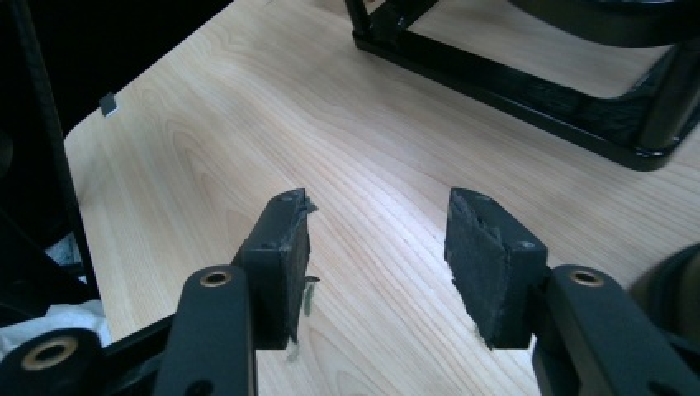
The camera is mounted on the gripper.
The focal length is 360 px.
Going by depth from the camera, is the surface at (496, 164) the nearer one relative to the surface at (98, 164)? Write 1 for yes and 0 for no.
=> 1
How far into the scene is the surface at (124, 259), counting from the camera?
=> It's 310 millimeters away.
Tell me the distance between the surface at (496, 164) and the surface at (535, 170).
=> It comes to 24 millimeters.
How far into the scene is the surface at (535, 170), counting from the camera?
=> Looks like 222 millimeters.
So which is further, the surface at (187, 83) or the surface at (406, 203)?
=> The more distant is the surface at (187, 83).
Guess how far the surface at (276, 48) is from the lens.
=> 399 millimeters from the camera.
